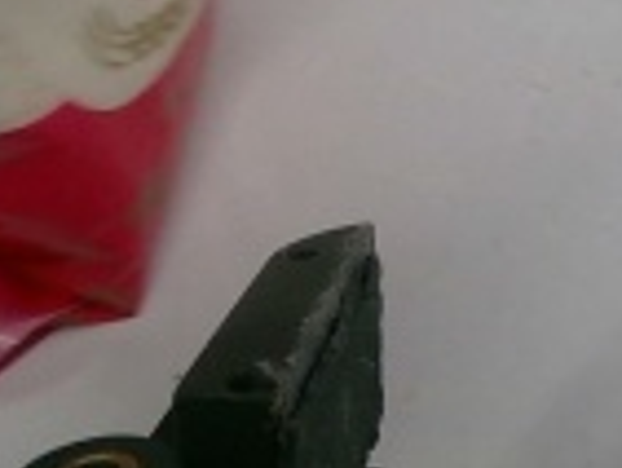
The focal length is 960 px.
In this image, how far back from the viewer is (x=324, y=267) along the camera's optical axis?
0.096m

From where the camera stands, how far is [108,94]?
0.489 feet

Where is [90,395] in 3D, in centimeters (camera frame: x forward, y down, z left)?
(17.4, 2.7, 3.6)

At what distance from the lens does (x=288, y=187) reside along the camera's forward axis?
0.200 metres

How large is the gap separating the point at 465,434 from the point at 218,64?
104 millimetres

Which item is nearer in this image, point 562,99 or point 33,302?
point 33,302

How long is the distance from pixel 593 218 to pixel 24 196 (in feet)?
0.347

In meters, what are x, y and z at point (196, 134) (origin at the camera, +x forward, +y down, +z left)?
(0.210, -0.021, 0.022)

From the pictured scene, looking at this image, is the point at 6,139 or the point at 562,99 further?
the point at 562,99

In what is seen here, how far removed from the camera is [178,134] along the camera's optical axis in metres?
0.175

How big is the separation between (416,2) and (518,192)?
0.063 meters

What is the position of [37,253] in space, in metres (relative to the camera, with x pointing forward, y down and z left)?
(0.162, 0.003, 0.041)

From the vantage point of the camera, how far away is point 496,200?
19.4 cm

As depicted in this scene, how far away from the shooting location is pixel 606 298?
0.586 feet

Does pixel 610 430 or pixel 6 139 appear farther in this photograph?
pixel 610 430

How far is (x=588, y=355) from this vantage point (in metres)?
0.171

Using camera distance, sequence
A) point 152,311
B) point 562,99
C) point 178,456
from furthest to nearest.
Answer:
point 562,99
point 152,311
point 178,456

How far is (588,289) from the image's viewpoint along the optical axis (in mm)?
180

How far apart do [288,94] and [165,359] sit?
68 mm

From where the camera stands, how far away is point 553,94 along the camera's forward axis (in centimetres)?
21.1

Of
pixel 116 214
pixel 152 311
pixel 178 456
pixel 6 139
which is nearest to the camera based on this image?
pixel 178 456

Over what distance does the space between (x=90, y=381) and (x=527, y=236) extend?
0.084 meters

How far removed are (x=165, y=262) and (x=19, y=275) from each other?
0.030 metres
